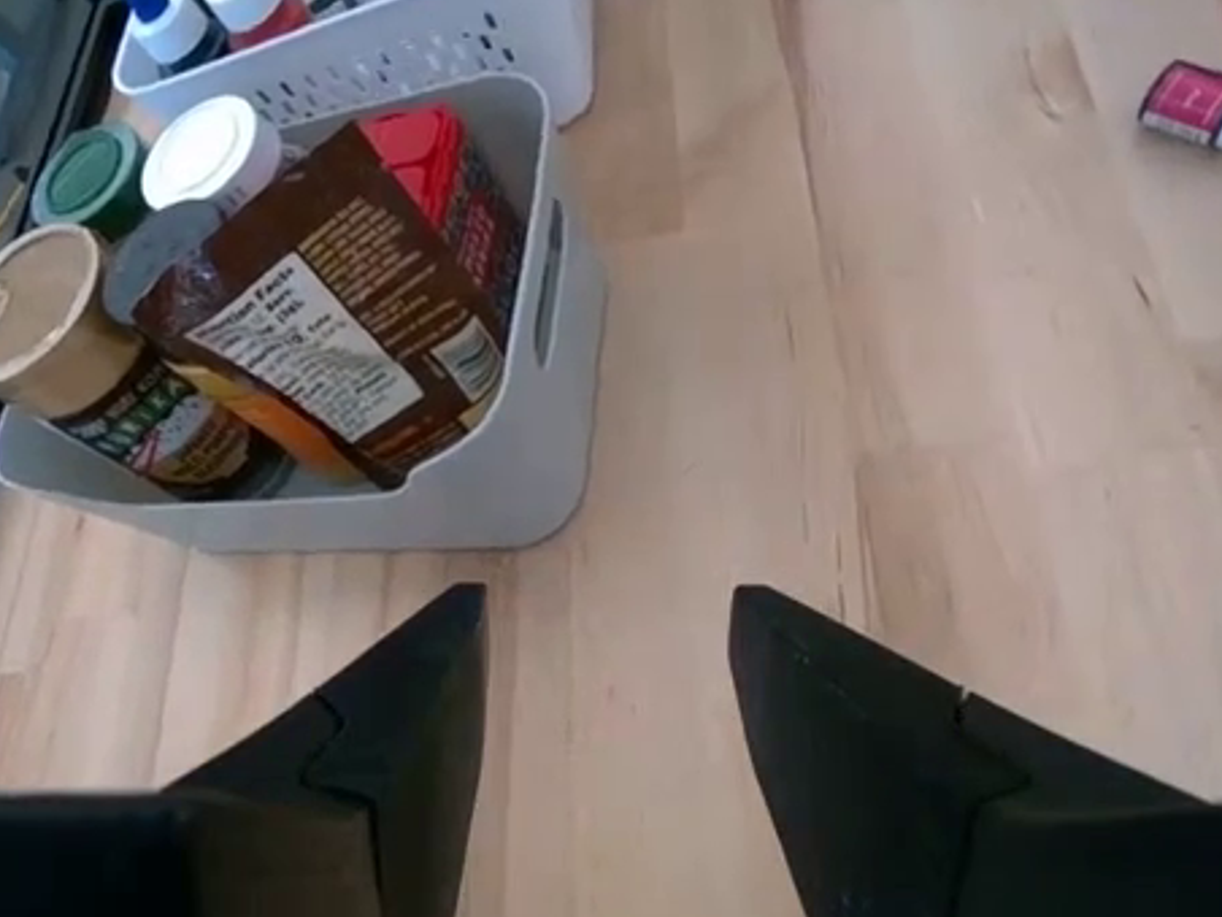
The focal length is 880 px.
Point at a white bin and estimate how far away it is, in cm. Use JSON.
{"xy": [428, 36], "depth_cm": 32.3}
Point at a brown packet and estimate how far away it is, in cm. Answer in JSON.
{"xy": [314, 296], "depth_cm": 24.5}
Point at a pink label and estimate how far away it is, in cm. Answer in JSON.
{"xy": [1196, 93], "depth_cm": 26.1}
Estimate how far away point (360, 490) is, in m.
0.323
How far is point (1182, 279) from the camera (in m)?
0.254
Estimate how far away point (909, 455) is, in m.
0.263
